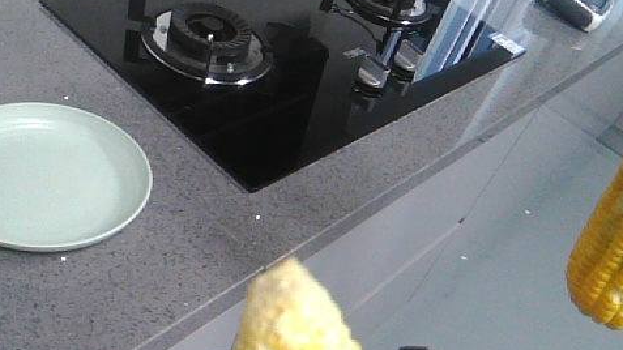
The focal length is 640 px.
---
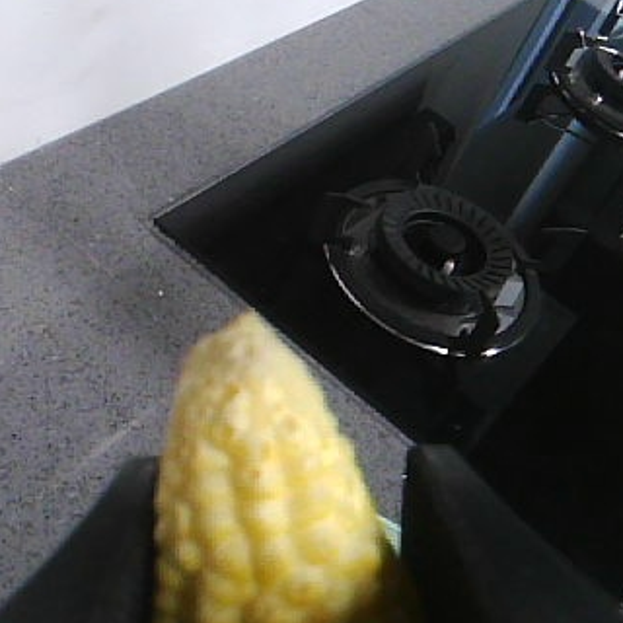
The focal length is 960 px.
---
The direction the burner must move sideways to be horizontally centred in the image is left.
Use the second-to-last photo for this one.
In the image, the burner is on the left.
